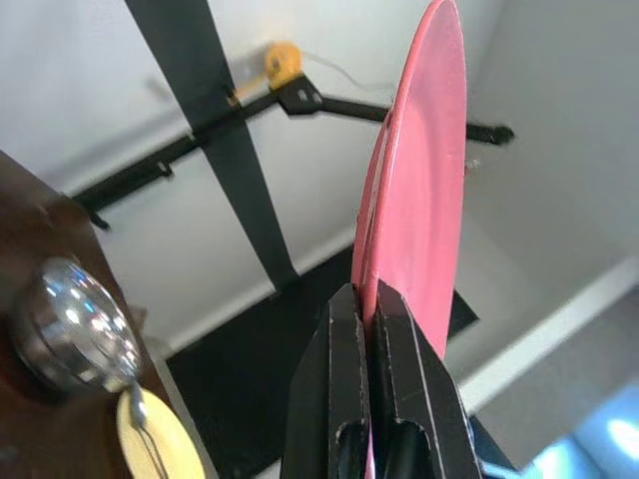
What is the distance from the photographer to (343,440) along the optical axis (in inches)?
2.48

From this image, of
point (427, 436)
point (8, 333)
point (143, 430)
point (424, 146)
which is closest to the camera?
point (427, 436)

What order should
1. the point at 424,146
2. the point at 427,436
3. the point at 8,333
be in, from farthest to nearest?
the point at 8,333 > the point at 424,146 > the point at 427,436

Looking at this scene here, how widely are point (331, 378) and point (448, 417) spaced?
2.0 cm

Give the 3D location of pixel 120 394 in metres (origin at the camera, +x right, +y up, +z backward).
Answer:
(-0.278, -0.216, -0.554)

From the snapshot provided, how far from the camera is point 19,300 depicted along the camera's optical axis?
0.42 metres

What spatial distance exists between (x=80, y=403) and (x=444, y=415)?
528 millimetres

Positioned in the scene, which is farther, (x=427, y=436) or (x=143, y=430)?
(x=143, y=430)

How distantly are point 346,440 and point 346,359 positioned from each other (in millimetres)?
15

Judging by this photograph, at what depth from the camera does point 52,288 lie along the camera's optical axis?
0.43m

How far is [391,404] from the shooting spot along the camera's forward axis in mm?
69

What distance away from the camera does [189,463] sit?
0.64 m

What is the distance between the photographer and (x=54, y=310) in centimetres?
41.2

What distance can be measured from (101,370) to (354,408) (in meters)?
0.45

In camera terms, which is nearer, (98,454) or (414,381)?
(414,381)

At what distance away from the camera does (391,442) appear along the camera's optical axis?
6.7 cm

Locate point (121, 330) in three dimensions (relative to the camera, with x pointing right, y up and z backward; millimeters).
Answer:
(-265, -123, -533)

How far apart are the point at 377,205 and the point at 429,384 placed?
0.131 feet

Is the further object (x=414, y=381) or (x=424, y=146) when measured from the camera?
(x=424, y=146)

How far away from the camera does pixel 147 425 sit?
0.58m

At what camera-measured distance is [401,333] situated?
0.08 meters

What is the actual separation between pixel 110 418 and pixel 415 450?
56.3 cm

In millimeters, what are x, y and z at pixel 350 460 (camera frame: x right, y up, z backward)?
(4, -35, -63)
